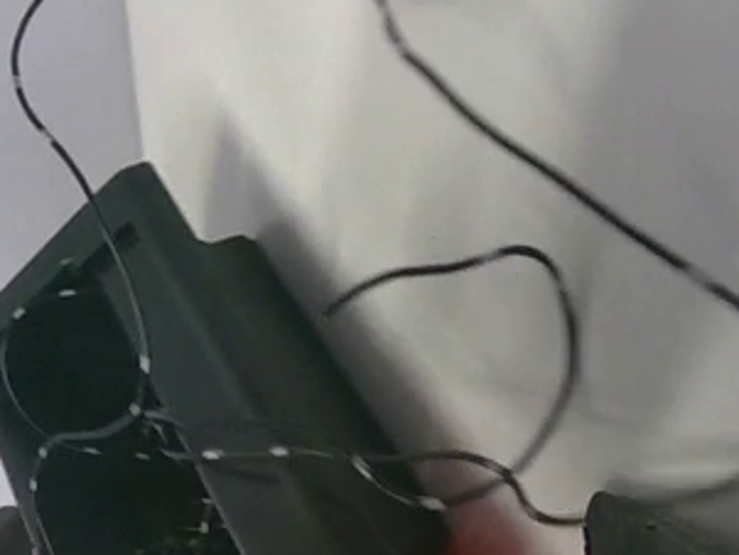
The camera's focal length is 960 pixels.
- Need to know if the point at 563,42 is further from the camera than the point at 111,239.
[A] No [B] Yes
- A
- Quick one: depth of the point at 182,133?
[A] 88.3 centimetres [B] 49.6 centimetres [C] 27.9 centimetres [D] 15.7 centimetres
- C
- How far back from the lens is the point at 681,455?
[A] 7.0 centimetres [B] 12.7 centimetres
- B
